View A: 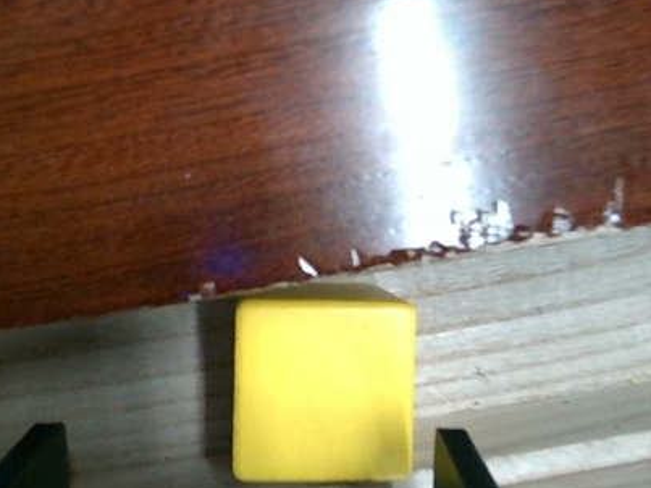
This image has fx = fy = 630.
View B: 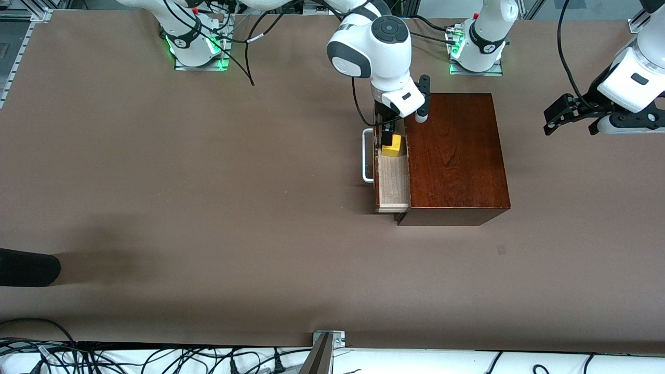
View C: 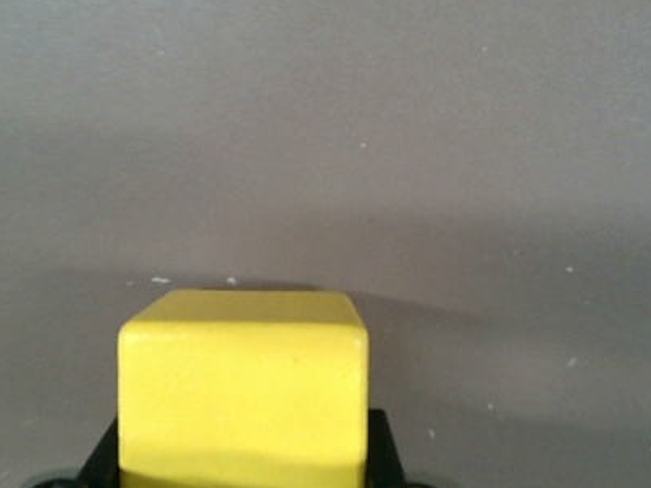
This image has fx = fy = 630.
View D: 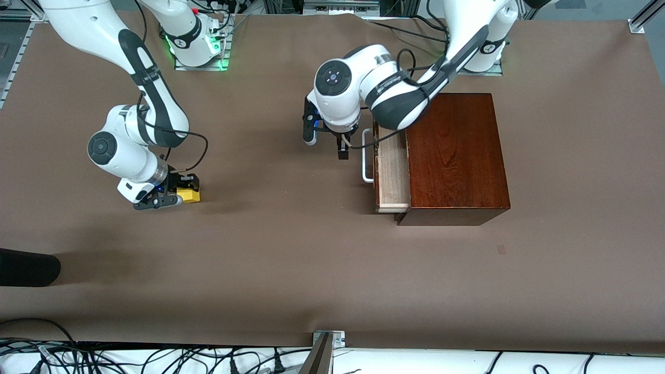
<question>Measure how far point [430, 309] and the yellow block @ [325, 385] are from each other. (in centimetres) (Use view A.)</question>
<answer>approximately 6.8 cm</answer>
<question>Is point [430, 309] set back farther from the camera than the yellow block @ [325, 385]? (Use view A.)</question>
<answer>yes</answer>
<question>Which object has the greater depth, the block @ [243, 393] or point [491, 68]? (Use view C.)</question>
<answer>point [491, 68]</answer>
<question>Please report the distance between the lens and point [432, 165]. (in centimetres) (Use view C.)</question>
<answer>approximately 17.1 cm</answer>
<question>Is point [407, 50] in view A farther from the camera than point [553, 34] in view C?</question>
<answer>no</answer>
